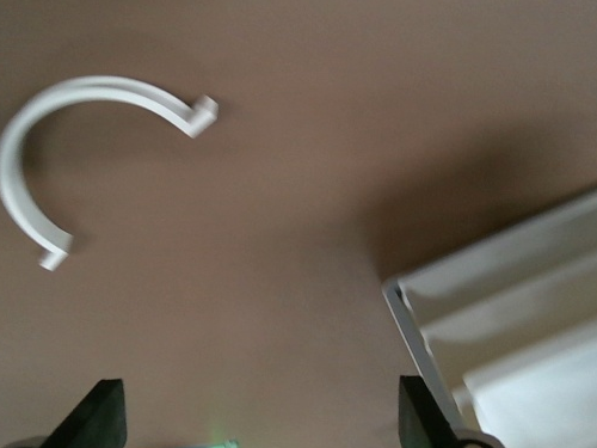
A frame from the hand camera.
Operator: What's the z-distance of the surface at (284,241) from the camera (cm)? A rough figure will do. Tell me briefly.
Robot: The surface at (284,241) has a depth from the camera of 44 centimetres.
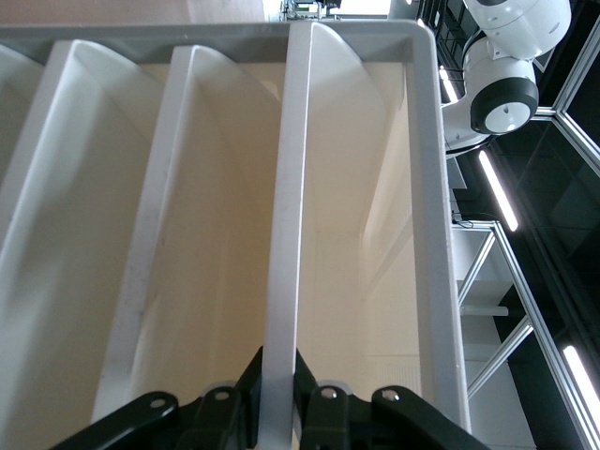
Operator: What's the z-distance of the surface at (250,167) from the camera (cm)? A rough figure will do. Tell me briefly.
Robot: The surface at (250,167) has a depth from the camera of 27 centimetres.
